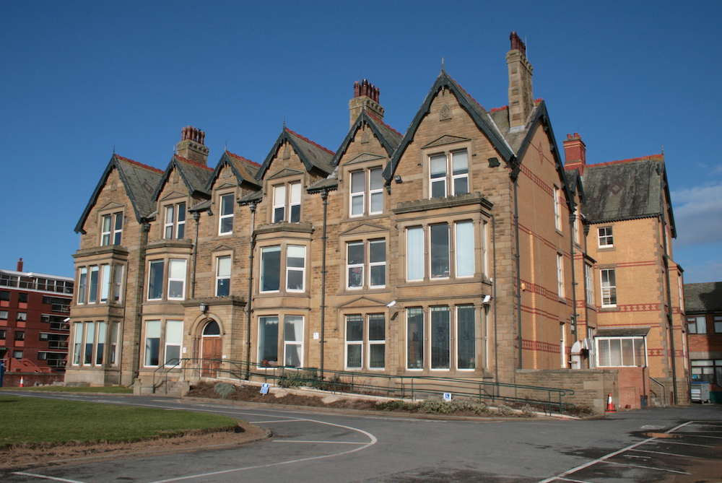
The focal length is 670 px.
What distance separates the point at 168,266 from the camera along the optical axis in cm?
3425

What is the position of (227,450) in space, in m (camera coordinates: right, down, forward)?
(-2.62, 4.10, 13.04)

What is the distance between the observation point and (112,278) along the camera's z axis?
3578 centimetres

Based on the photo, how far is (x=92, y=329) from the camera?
36.3 m

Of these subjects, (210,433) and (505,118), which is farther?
(505,118)

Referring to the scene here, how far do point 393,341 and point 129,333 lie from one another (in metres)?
15.9

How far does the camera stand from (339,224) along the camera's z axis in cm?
2947

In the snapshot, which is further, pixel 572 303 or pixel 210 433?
pixel 572 303

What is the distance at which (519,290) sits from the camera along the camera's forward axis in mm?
25344

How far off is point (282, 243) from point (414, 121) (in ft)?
26.1

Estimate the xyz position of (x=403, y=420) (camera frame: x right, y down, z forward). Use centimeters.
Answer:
(126, 525, 1953)

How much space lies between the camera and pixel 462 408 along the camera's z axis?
21.3 metres

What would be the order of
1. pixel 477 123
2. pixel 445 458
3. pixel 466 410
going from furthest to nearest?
pixel 477 123, pixel 466 410, pixel 445 458

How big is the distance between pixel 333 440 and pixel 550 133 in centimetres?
2072

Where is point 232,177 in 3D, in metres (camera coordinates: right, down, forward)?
(-6.39, -3.20, 33.22)

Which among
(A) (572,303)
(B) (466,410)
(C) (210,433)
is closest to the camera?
(C) (210,433)

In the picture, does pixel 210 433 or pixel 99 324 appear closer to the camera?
pixel 210 433

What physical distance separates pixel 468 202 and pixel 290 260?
9.09 metres

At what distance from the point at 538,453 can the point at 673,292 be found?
2906 cm

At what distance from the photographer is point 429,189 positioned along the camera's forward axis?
2706 centimetres

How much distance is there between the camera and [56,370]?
245ft

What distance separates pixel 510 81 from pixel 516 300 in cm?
1000

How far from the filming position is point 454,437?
14992 mm
